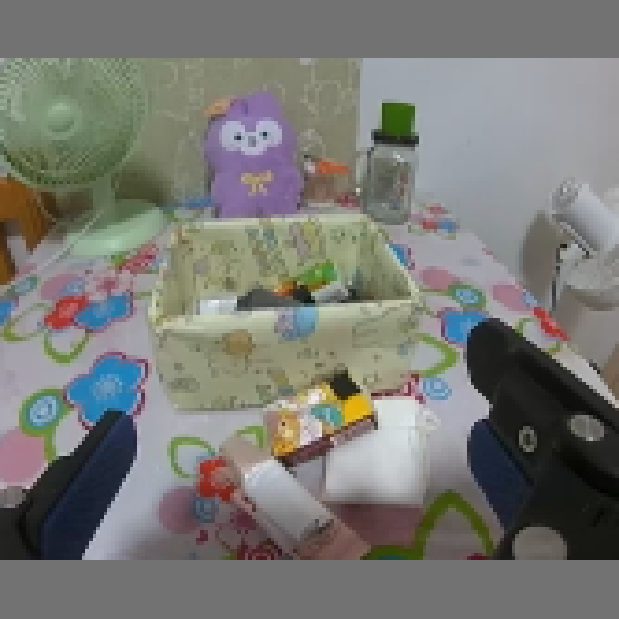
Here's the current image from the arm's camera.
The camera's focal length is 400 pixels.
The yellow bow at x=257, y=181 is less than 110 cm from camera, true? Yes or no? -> yes
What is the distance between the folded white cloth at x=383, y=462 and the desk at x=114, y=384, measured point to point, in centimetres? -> Roughly 24.3 cm in a straight line.
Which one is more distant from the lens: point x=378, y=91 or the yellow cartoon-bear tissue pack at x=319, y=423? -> Point x=378, y=91 is further away.
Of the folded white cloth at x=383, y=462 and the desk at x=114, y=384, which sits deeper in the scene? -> It's the desk.
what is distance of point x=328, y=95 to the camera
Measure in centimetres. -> 61.0 cm from the camera.
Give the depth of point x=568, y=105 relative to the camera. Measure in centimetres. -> Maybe 65.7 cm.
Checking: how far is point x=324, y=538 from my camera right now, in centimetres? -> Point x=324, y=538 sits about 22.5 cm away.
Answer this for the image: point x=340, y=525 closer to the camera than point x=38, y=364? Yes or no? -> yes
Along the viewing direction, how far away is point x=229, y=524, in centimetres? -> The depth is 23.8 cm.
